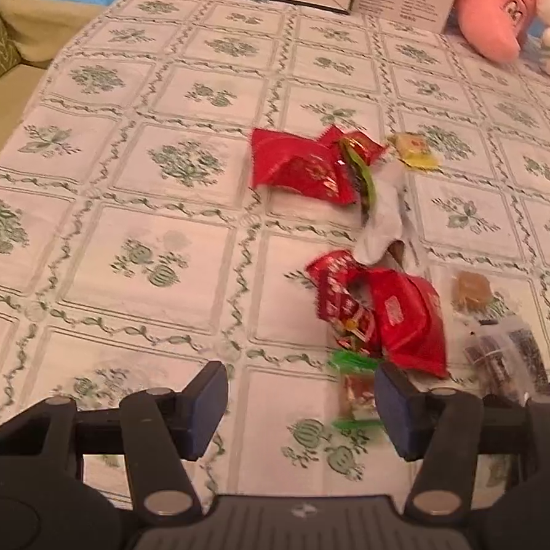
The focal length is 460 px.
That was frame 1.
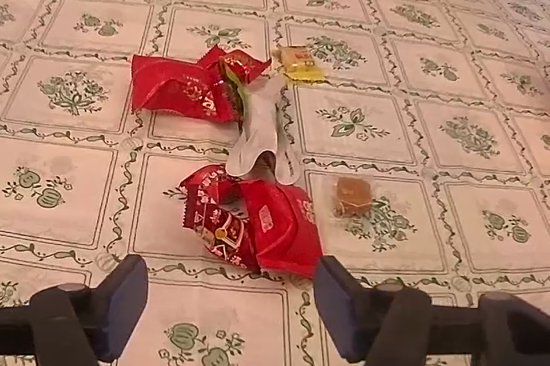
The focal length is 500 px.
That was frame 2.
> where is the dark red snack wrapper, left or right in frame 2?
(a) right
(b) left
(b) left
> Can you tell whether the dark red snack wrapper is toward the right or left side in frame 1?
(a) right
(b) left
(a) right
